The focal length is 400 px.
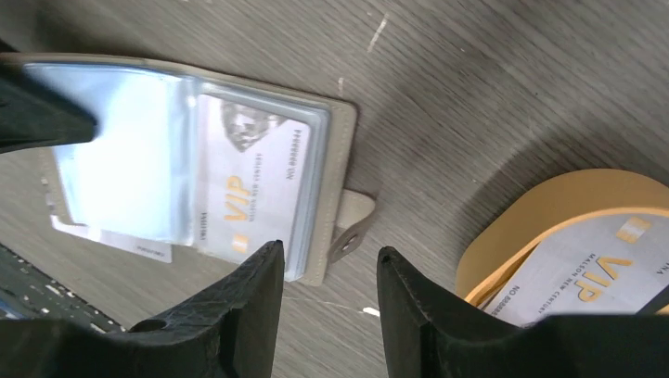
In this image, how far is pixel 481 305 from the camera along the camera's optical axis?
191 millimetres

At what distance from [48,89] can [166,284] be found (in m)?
0.132

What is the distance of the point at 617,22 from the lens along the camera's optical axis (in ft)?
0.462

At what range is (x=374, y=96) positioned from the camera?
173mm

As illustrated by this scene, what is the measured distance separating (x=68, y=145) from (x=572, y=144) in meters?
0.237

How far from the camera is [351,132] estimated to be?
181 mm

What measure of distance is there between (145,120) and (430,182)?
0.137 metres

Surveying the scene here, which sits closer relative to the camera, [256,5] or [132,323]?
[256,5]

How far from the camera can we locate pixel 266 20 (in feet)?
0.559

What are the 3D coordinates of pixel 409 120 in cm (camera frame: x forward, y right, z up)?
(17.3, 3.2, 2.9)

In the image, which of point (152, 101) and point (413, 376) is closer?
point (413, 376)

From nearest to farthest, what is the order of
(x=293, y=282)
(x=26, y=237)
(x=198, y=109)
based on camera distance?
(x=198, y=109) → (x=293, y=282) → (x=26, y=237)

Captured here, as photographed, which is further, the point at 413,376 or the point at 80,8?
the point at 80,8

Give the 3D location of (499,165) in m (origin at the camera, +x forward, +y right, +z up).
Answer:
(0.172, 0.071, 0.010)

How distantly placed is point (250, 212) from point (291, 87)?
0.213 feet

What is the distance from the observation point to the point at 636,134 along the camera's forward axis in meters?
0.154

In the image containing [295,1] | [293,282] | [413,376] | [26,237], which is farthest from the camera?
[26,237]

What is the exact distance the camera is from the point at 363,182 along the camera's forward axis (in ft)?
0.627

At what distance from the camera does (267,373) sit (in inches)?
4.34

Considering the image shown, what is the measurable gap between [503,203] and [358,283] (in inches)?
3.41

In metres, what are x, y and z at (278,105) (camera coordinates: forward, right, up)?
(0.174, -0.024, 0.036)

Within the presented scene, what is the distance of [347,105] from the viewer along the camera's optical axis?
6.93 inches

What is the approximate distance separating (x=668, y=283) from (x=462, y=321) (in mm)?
146
